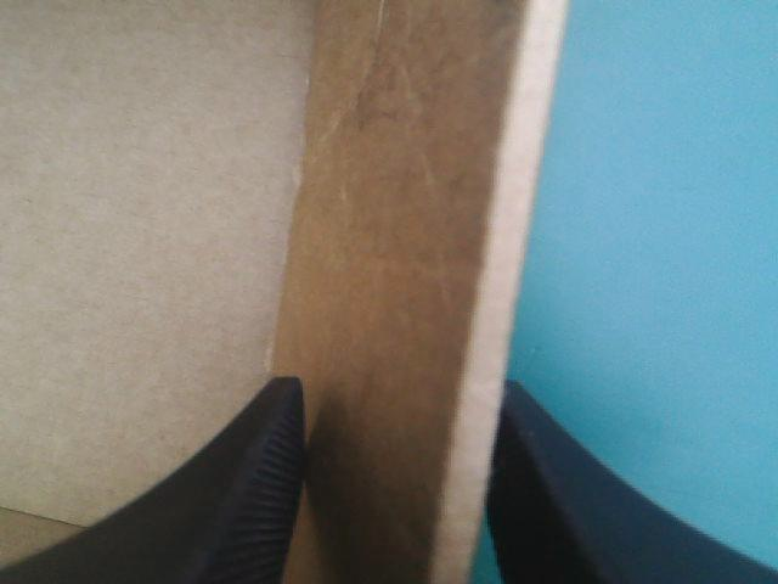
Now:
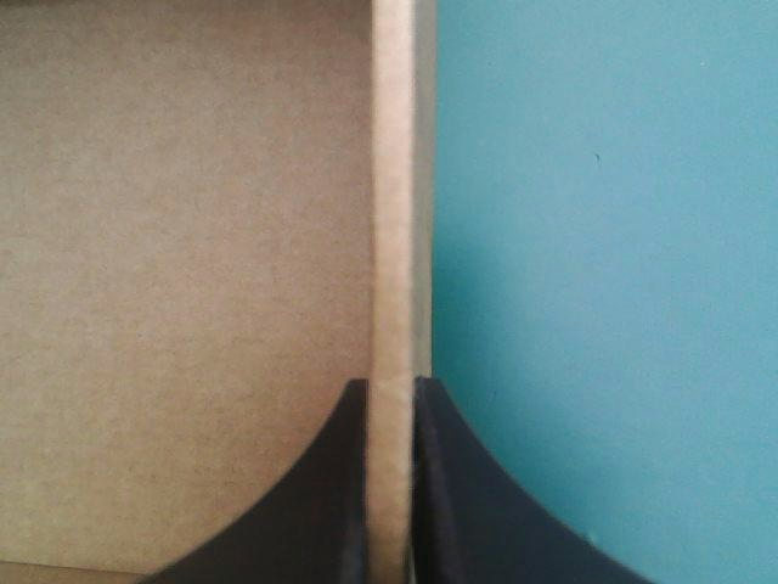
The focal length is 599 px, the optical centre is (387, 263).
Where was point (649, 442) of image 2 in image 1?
[762, 450]
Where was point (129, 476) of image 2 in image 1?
out of view
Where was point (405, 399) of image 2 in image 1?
moved
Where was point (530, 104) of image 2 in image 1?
out of view
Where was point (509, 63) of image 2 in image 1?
out of view
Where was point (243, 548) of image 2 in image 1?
on the gripper
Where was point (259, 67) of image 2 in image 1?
out of view
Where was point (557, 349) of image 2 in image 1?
[635, 288]
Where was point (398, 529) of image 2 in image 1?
moved
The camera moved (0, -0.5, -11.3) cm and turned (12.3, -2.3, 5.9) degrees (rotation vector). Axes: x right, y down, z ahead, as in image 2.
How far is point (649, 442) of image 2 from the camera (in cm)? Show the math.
Same point in image 1: (762, 450)
Lens distortion: small
With the camera's turn undone = (762, 450) rotated by (-12.3, 2.3, -5.9) degrees = (860, 564)
Shift in x = 860 - 649 = 211 px
Pixels from centre = 860 - 387 = 473 px
Depth = (focal length × move right - pixels from centre × move ahead) / shift = (599 × 0 - 473 × (-11.3)) / 211 = (0 - (-5344.9)) / 211 = 5344.9 / 211 = 25.3 cm
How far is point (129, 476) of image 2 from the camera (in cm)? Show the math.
Same point in image 1: out of view, so can't triangulate
Estimated depth ≈ 17.2 cm
